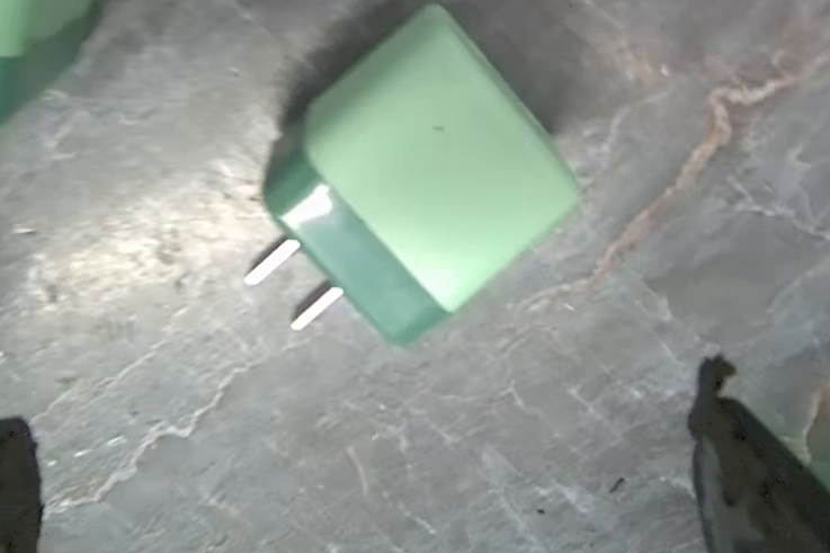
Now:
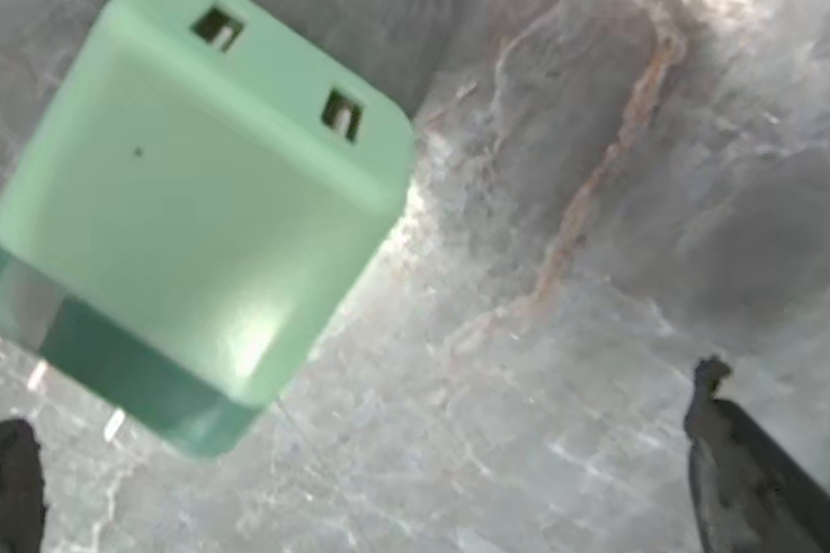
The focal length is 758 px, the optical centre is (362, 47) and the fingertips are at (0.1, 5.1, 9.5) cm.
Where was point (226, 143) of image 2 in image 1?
[495, 139]
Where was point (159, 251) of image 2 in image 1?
[425, 199]
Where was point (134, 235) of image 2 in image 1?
[413, 184]
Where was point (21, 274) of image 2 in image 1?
[325, 191]
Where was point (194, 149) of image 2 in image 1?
[476, 137]
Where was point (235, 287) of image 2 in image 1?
[464, 235]
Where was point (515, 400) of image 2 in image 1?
[555, 352]
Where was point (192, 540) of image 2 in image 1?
[274, 432]
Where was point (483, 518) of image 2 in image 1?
[506, 438]
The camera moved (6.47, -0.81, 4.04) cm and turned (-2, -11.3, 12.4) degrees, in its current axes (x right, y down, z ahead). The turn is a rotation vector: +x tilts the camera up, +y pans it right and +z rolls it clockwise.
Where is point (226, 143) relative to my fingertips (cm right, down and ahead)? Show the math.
In image 1: (495, 139)
Lens distortion: small
Corrected for the turn = (495, 139) rotated by (2, 11.3, -12.4) degrees = (670, 68)
Disparity in x = 670 - 226 = 444 px
Pixels from centre = 670 - 362 = 308 px
Depth = (focal length * move right - pixels from centre * move ahead) / disparity = (758 * 6.47 - 308 * 4.04) / 444 = (4904.26 - 1244.32) / 444 = 3659.94 / 444 = 8.2 cm
Right of the camera = (x - centre x) * depth / focal length = (226 - 362) * 8.2 / 758 = -1.5 cm
Down from the camera = (y - centre y) * depth / focal length = (143 - 47) * 8.2 / 758 = 1.0 cm
Offset = (right, down, depth) - fingertips = (-1.5, 1.0, 8.2) - (0.1, 5.1, 9.5) = (-1.6, -4.1, -1.3) cm
Between the fingers? no
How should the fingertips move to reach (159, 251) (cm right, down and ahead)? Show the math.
In image 1: (425, 199)
Lens distortion: small
Corrected for the turn = (425, 199) rotated by (2, 11.3, -12.4) degrees = (608, 143)
Disparity in x = 608 - 159 = 449 px
Pixels from centre = 608 - 362 = 246 px
Depth = (focal length * move right - pixels from centre * move ahead) / disparity = (758 * 6.47 - 246 * 4.04) / 449 = (4904.26 - 993.84) / 449 = 3910.42 / 449 = 8.7 cm
Right of the camera = (x - centre x) * depth / focal length = (159 - 362) * 8.7 / 758 = -2.3 cm
Down from the camera = (y - centre y) * depth / focal length = (251 - 47) * 8.7 / 758 = 2.3 cm
Offset = (right, down, depth) - fingertips = (-2.3, 2.3, 8.7) - (0.1, 5.1, 9.5) = (-2.4, -2.8, -0.8) cm
Between the fingers? no
